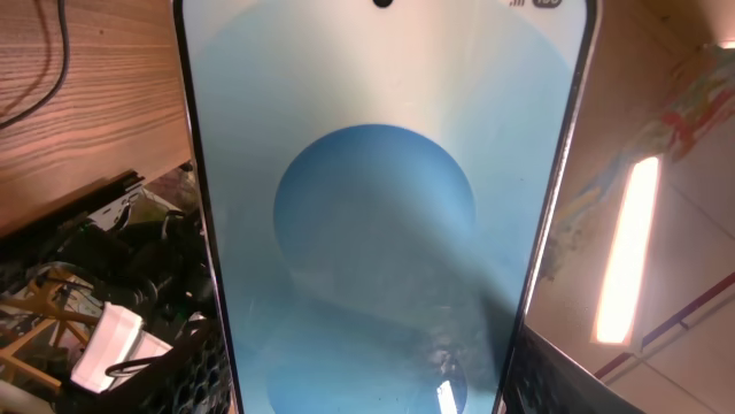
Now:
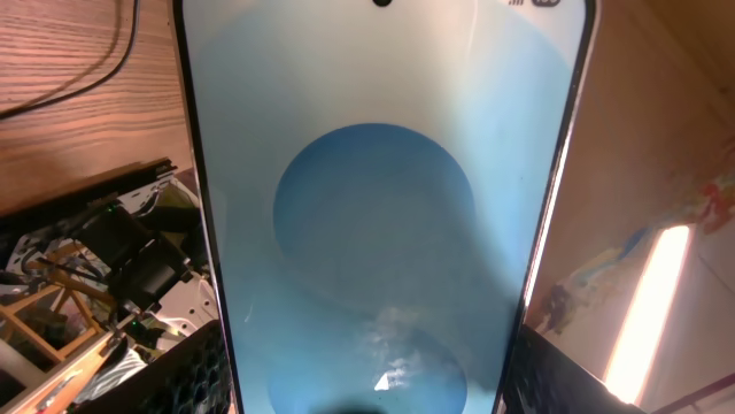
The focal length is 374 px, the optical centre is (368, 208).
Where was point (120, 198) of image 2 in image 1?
[90, 216]
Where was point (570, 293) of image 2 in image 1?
[557, 240]
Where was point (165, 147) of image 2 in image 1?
[128, 159]
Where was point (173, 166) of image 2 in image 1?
[140, 177]
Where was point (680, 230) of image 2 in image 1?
[650, 162]
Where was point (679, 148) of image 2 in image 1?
[631, 83]
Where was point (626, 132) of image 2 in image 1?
hidden
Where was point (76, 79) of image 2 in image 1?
[16, 102]
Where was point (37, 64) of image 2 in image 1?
out of view
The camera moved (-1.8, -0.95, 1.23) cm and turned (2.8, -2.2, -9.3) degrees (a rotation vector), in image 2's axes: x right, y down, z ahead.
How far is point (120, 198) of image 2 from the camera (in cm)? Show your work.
In image 1: (90, 216)
Lens distortion: small
Without the rotation = (90, 216) rotated by (-2.8, 2.2, 9.3) degrees = (113, 191)
Shift in x = 113 − 120 = -7 px, too small to triangulate
Depth by eye ≈ 49.2 cm
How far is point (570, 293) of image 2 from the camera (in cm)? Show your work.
In image 1: (557, 240)
Lens distortion: small
Without the rotation = (557, 240) rotated by (-2.8, 2.2, 9.3) degrees = (567, 292)
Shift in x = 567 − 570 = -3 px, too small to triangulate
Depth by eye ≈ 240.6 cm
